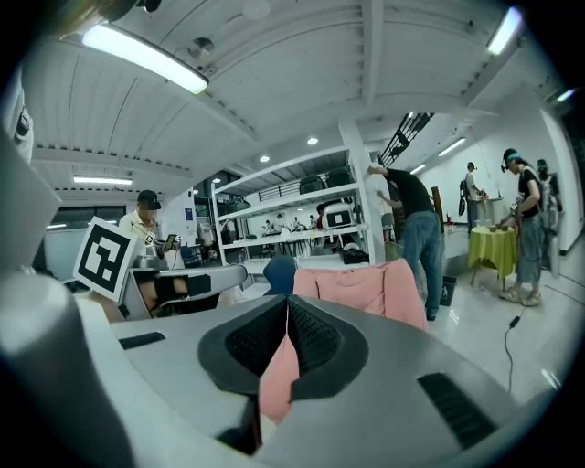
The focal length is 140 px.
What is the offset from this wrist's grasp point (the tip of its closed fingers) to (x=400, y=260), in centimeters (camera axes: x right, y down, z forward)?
(59.0, 10.5, 50.4)

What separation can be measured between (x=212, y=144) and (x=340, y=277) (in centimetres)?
287.0

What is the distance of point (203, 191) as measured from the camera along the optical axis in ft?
17.242

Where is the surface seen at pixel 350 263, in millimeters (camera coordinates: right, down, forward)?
(651, 365, 1413)

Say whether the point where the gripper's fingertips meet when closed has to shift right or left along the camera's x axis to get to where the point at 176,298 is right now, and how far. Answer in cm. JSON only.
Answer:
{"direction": "left", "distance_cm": 11.6}

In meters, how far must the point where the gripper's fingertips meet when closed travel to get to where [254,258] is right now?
2.617

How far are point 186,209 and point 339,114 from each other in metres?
5.289

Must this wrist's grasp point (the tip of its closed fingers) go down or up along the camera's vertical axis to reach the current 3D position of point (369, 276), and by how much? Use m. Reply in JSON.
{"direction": "down", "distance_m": 0.193}

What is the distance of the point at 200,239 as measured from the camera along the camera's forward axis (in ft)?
15.501

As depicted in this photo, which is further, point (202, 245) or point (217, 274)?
point (202, 245)

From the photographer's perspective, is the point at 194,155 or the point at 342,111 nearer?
the point at 342,111

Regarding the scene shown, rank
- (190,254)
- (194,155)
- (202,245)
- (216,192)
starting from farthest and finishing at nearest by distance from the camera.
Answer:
(202,245) > (190,254) > (194,155) > (216,192)

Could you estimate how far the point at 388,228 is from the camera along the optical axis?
2.785 meters

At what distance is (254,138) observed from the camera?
81.83 inches

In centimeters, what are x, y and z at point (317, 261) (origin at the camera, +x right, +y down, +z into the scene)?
(34.5, 40.6, 172.6)

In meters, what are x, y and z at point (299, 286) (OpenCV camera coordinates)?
(0.047, 0.311, 0.729)

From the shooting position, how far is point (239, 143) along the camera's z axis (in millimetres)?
2260

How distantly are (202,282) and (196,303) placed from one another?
4.3cm

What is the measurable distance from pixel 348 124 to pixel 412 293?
215.7 cm

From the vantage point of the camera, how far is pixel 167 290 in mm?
111

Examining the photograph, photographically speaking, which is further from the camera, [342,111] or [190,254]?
[190,254]

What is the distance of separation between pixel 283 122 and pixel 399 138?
511.7 centimetres

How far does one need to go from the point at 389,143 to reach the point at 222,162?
633.0 centimetres

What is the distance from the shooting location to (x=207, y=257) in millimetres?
4858

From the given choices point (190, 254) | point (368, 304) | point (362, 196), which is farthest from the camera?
point (190, 254)

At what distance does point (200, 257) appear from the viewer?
4316mm

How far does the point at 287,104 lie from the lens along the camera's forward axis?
5.222ft
